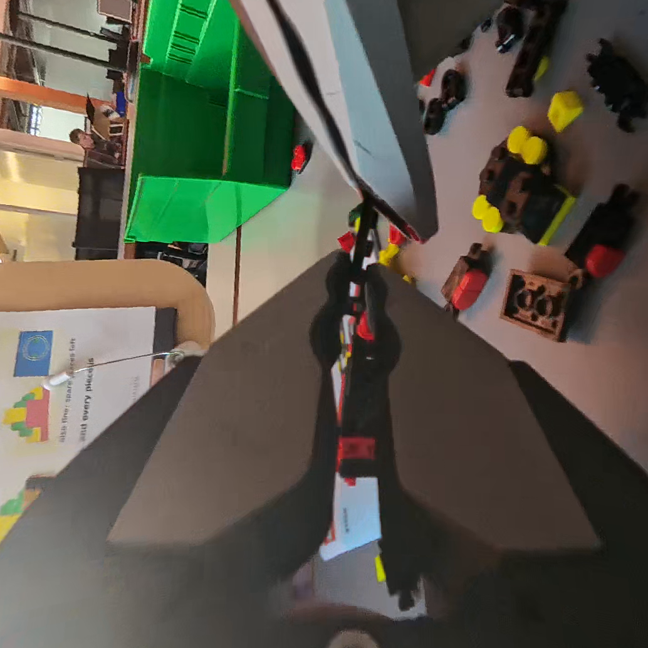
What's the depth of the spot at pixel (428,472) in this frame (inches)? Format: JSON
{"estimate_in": 2.9}

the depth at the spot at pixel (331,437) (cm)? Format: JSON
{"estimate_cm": 8.4}

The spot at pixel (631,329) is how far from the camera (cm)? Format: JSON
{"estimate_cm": 11.8}

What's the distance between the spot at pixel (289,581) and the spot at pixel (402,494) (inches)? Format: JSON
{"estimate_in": 9.2}

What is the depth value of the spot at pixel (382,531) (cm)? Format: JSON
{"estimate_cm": 20.4}

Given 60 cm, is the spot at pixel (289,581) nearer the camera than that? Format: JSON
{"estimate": true}

